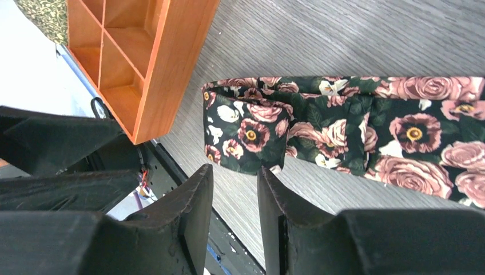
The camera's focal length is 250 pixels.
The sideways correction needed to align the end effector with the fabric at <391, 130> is 9.0 cm to the right.
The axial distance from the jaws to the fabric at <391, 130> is 1.2 cm.
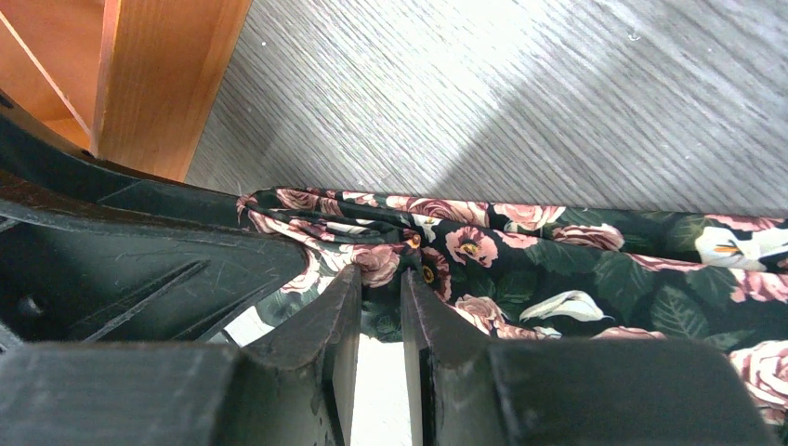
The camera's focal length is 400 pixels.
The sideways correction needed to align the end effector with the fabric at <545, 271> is 4.9 cm to the right.
